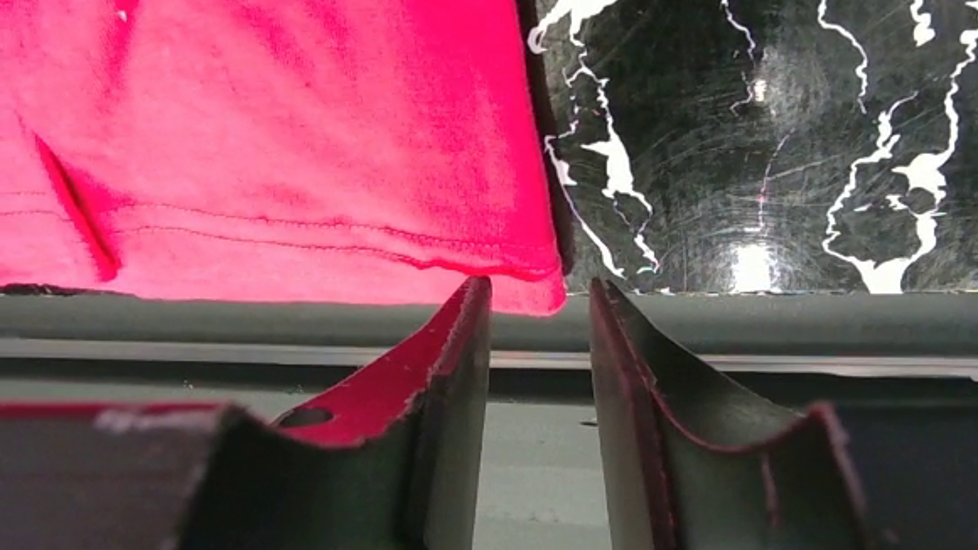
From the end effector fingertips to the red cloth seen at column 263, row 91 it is 0.079 meters.
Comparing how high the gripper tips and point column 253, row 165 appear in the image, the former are lower.
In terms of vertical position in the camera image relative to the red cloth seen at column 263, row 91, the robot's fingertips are further down.
